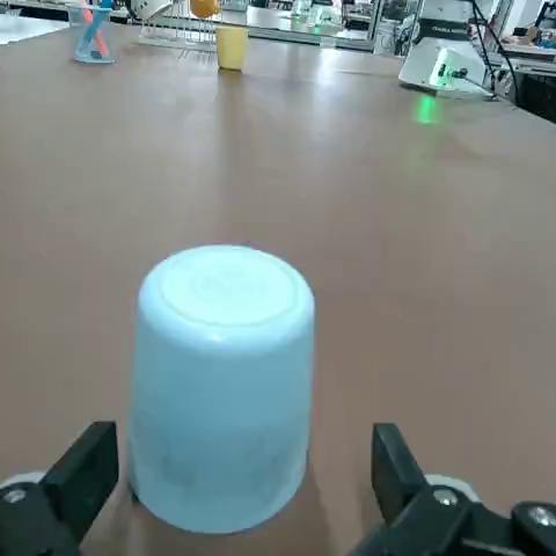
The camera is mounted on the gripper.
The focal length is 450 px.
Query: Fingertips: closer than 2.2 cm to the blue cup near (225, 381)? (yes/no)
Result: No
